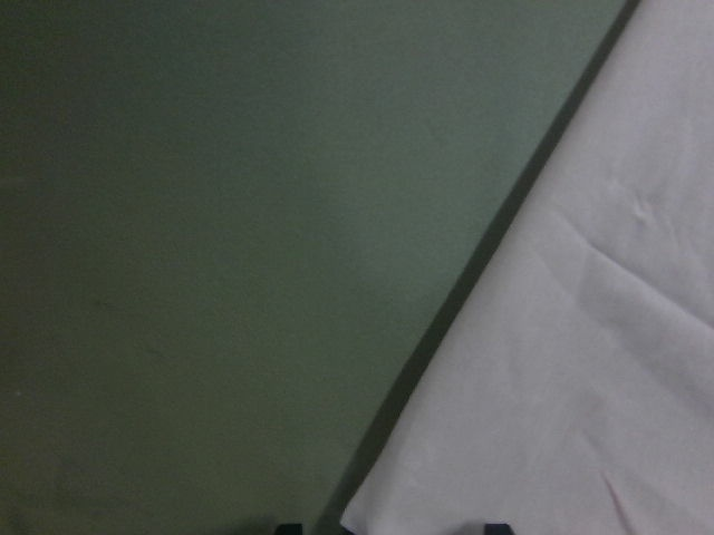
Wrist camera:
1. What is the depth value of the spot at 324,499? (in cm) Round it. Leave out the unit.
16
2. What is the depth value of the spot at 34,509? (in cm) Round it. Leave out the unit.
15
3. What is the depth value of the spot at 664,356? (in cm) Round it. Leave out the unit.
17
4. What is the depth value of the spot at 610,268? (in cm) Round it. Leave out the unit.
17
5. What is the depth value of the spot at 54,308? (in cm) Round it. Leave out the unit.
15
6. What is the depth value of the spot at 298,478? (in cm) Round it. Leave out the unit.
16
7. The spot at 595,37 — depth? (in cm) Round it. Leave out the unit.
17
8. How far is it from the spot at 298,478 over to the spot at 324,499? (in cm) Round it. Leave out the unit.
1
